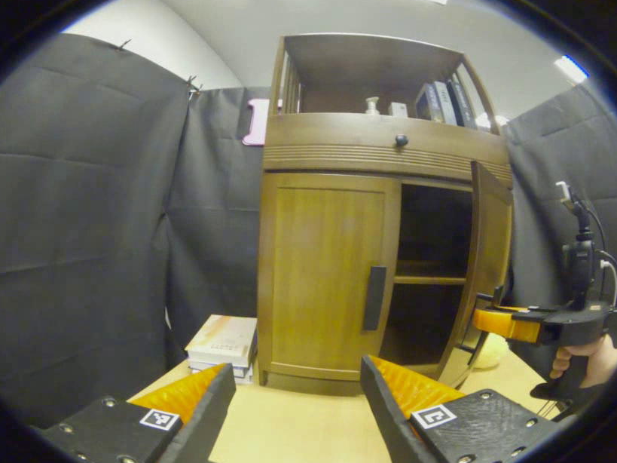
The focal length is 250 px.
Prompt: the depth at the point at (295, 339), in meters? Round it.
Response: 0.52 meters

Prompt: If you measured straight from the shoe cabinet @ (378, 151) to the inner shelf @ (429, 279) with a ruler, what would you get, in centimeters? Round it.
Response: 34 centimeters

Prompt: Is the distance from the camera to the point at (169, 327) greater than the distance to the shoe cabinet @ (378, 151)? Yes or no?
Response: yes

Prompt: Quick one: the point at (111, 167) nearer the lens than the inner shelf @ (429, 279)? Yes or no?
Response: no

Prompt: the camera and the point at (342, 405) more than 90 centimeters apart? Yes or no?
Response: no

